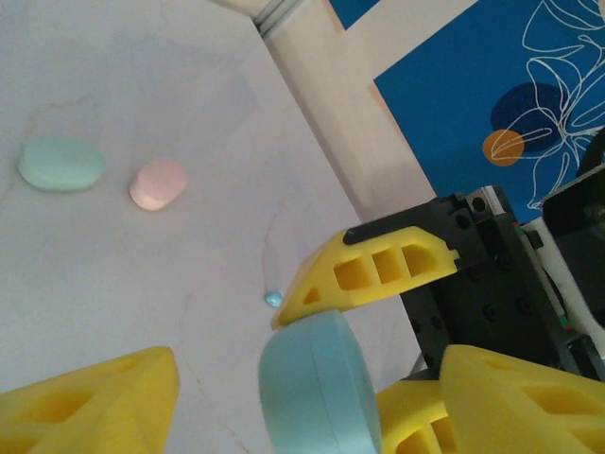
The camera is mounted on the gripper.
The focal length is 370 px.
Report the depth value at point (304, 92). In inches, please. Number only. 30.7
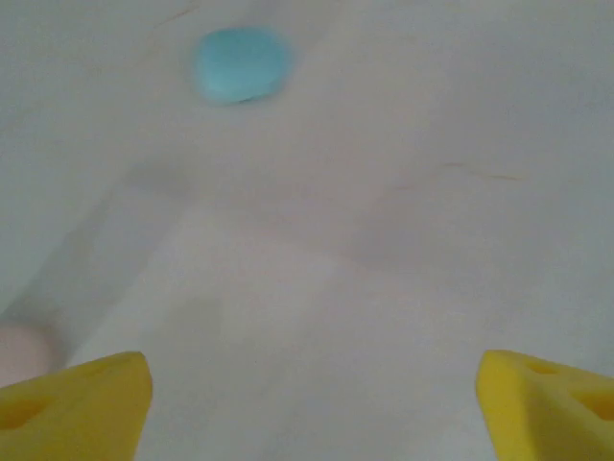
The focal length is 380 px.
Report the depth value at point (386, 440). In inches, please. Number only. 9.0
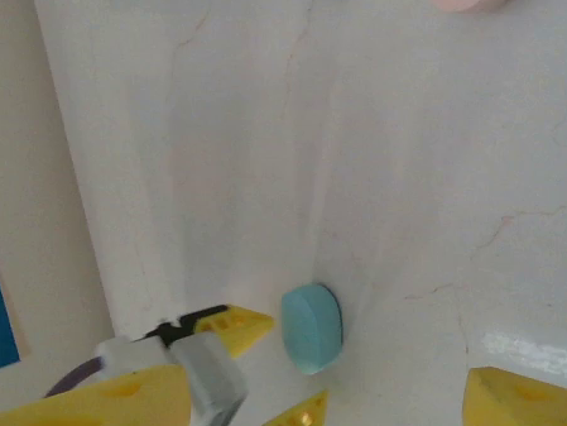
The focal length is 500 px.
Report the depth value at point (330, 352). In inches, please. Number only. 12.8
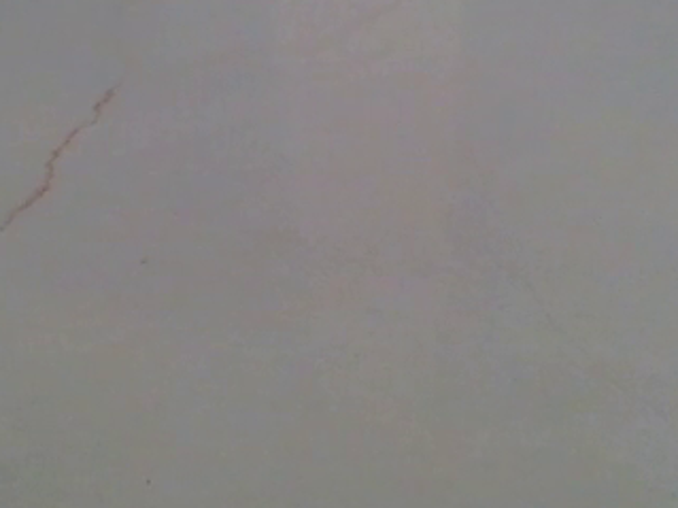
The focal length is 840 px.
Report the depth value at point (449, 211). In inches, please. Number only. 8.1
